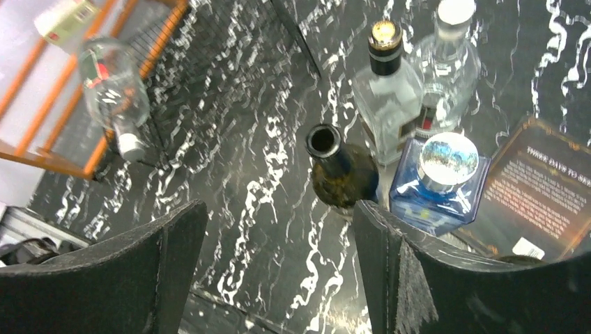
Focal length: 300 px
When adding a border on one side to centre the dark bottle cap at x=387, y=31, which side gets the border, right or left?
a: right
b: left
a
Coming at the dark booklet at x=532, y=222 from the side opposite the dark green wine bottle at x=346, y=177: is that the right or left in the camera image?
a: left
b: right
b
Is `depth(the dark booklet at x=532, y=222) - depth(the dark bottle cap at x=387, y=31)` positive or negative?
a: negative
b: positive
b
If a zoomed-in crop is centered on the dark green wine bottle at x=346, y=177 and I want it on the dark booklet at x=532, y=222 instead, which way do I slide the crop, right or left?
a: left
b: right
b
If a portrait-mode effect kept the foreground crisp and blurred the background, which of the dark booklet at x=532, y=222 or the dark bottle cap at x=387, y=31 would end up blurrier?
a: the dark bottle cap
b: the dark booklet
b
